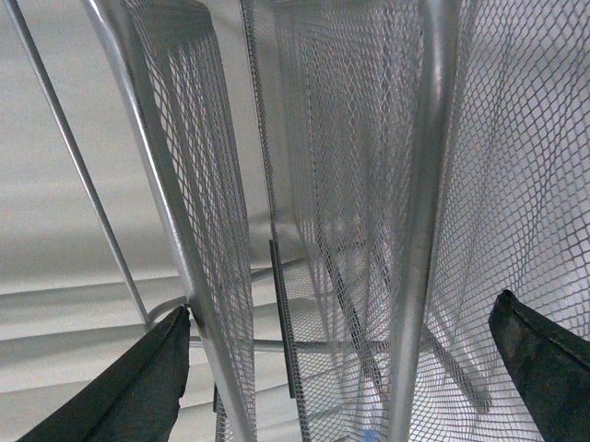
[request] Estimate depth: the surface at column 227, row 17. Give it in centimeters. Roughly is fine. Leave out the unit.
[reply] 37
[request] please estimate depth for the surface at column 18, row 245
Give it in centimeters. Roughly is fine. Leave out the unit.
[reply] 44
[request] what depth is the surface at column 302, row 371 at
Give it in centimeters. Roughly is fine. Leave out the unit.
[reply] 29
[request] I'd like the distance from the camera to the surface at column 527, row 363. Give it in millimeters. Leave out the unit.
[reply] 87
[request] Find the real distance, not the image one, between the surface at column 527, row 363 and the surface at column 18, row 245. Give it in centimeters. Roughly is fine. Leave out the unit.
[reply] 53
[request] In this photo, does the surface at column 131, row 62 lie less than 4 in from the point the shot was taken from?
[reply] yes
